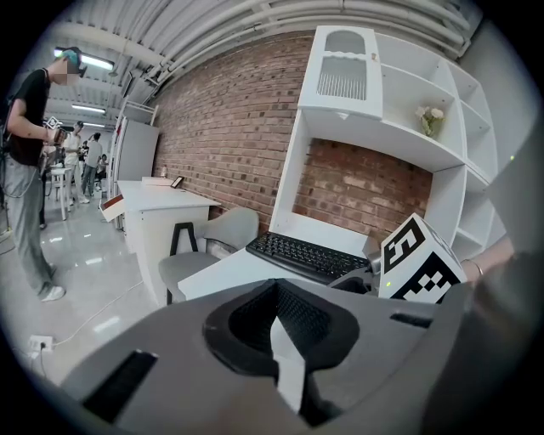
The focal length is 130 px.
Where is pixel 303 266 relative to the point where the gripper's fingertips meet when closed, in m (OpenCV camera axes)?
(0.065, 0.069, 0.188)

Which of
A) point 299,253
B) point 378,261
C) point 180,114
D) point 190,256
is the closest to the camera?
point 378,261

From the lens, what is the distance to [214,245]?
1020 millimetres

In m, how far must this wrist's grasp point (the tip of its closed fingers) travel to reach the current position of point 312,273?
0.207

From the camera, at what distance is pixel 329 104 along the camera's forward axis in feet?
1.109

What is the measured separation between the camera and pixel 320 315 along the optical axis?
0.054 meters

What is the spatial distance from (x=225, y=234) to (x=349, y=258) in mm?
719

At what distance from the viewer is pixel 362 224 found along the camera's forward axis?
62.4cm

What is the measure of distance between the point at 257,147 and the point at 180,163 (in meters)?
0.994

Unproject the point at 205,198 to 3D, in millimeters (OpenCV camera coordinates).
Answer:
(-570, -152, 1002)

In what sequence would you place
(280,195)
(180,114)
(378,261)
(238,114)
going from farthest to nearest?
(180,114) → (238,114) → (280,195) → (378,261)

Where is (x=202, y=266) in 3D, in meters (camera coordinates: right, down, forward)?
(-0.403, 0.288, 0.657)

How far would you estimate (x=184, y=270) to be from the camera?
22.35 inches

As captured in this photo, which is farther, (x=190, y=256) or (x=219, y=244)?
(x=219, y=244)

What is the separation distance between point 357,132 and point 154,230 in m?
1.089

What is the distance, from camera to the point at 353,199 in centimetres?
63.0

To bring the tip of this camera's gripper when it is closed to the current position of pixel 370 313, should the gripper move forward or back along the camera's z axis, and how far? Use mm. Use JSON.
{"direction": "back", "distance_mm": 64}

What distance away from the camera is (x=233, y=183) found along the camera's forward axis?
3.011 feet

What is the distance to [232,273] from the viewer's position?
24.6 centimetres

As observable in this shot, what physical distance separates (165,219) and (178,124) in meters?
1.442

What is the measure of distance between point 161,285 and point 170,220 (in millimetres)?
485

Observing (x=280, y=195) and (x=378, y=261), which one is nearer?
(x=378, y=261)

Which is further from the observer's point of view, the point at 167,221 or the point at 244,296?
the point at 167,221

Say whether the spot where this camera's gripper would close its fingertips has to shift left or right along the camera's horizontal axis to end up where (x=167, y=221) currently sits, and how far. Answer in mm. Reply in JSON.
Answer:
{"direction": "left", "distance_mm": 606}

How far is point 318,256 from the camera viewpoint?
34.3 cm

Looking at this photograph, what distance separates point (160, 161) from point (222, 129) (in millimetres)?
1286

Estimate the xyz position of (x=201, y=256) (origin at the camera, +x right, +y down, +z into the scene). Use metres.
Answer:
(-0.469, 0.260, 0.754)
